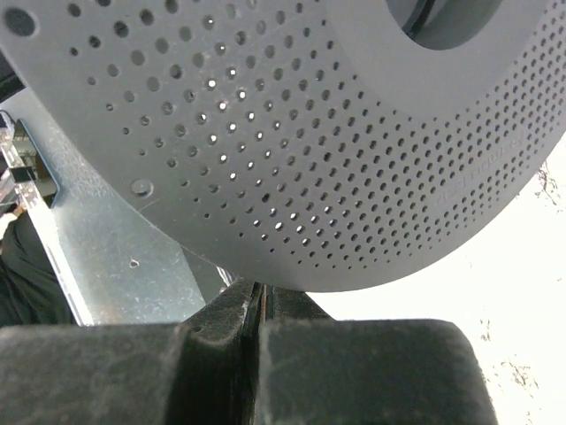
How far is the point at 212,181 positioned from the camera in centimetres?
7.2

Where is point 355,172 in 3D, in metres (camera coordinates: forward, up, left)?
(0.088, 0.011, -0.017)

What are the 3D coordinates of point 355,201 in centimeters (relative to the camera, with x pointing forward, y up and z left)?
(9.2, 0.4, -1.9)

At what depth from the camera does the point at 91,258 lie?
0.631 m

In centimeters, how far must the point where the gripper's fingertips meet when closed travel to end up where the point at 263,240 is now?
6.6

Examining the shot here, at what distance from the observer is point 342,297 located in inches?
13.27

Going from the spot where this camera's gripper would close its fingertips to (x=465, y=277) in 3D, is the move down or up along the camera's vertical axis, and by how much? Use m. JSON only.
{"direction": "down", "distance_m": 0.029}

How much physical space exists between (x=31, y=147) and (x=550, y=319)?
80.5cm

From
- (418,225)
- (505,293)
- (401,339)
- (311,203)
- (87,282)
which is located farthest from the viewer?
(87,282)

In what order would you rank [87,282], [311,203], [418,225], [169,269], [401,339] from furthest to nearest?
[87,282] → [169,269] → [418,225] → [311,203] → [401,339]

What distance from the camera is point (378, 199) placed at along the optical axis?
0.313 feet

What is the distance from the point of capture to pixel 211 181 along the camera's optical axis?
7.2cm

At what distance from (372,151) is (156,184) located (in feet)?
0.171

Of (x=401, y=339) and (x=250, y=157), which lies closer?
(x=401, y=339)

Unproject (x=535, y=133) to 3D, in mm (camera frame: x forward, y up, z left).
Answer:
(115, 27, -84)

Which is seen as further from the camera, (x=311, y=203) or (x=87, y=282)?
(x=87, y=282)

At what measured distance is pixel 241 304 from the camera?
0.089m

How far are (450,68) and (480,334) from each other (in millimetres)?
252

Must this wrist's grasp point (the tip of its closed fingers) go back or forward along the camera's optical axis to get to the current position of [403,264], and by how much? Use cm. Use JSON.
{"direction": "back", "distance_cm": 3.5}

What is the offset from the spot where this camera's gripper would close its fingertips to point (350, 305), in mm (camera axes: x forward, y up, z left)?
(186, -67, -69)

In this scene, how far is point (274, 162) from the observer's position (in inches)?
3.01

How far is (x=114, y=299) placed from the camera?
61.9cm

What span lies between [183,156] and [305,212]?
0.107 feet

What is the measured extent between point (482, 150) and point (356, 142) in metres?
0.048

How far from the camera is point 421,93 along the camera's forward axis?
8.7 cm

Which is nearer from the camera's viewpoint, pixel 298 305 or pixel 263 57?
pixel 263 57

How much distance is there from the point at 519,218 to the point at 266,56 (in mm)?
238
